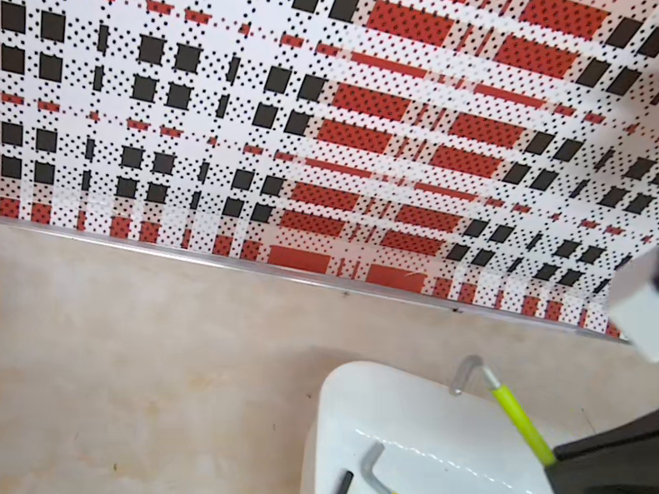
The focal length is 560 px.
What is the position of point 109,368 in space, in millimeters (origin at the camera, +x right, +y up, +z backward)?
(-173, -90, -414)

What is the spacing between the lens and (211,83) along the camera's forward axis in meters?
0.483

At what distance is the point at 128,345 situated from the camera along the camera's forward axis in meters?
0.438

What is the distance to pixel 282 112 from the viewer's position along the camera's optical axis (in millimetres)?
518

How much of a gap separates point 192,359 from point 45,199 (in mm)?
222

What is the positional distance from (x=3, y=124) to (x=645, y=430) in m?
0.495

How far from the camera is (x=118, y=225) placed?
555mm

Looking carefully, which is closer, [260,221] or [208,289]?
[208,289]

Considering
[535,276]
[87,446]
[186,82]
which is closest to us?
[87,446]

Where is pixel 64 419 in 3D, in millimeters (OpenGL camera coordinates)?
(-189, -116, -366)

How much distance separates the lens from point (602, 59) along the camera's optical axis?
1.800ft

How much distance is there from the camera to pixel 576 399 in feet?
2.074

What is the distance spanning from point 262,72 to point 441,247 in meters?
0.289

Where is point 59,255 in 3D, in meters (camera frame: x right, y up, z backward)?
(-0.247, -0.006, -0.475)

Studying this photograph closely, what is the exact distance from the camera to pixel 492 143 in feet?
1.932

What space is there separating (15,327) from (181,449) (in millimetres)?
161

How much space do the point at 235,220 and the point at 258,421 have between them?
0.217m

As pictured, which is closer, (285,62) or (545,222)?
(285,62)

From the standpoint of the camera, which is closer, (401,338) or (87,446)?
(87,446)

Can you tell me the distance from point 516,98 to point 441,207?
120 mm

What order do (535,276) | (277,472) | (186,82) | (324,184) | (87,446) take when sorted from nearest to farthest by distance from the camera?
(87,446) → (277,472) → (186,82) → (324,184) → (535,276)

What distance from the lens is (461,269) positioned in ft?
2.293

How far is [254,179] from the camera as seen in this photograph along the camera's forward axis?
558mm
